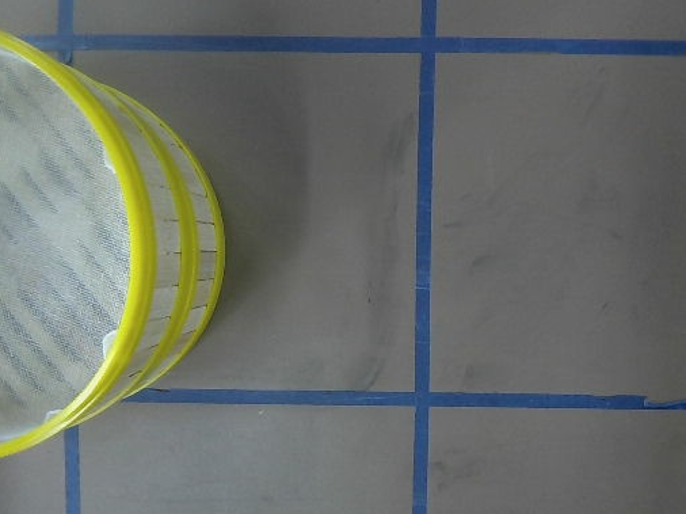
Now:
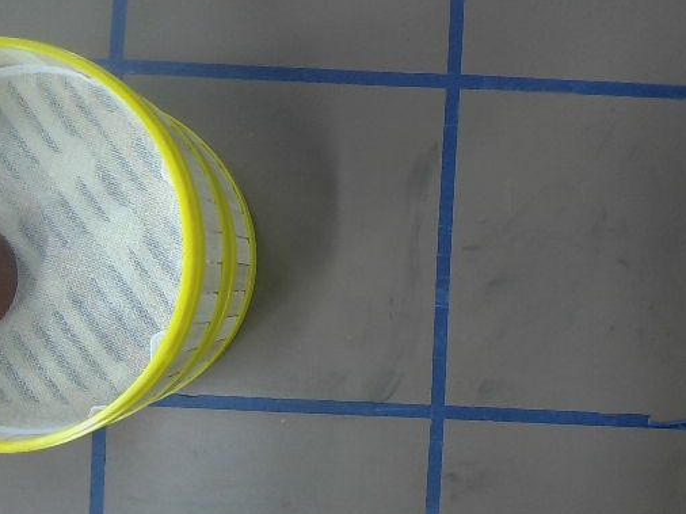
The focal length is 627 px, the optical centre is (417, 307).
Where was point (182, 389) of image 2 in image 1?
[152, 385]
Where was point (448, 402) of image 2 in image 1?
[432, 388]
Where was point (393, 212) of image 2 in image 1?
[368, 189]
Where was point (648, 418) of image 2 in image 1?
[644, 399]
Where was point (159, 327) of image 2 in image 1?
[115, 324]
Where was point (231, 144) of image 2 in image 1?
[192, 122]
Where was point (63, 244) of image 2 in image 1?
[8, 239]
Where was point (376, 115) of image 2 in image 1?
[345, 85]
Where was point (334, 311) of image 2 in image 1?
[309, 297]
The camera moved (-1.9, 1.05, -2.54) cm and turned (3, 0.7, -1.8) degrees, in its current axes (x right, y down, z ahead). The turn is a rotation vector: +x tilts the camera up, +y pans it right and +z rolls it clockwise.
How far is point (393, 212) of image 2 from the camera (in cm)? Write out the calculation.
In image 1: (368, 189)
Lens distortion: small
With the camera's turn undone = (368, 189) rotated by (-3, -0.7, 1.8) degrees = (364, 221)
Parallax in x = 364 - 393 = -29 px
Pixels from centre = 364 - 417 = -53 px
Depth = (focal length * move right - pixels from centre * move ahead) / parallax = (627 * (-1.9) - (-53) * (-2.54)) / (-29) = (-1191.3 - 134.62) / (-29) = -1325.92 / (-29) = 45.7 cm
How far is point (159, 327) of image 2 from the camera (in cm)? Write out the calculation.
In image 1: (115, 324)
Lens distortion: small
With the camera's turn undone = (115, 324) rotated by (-3, -0.7, 1.8) degrees = (104, 347)
Parallax in x = 104 - 159 = -55 px
Pixels from centre = 104 - 417 = -313 px
Depth = (focal length * move right - pixels from centre * move ahead) / parallax = (627 * (-1.9) - (-313) * (-2.54)) / (-55) = (-1191.3 - 795.02) / (-55) = -1986.32 / (-55) = 36.1 cm
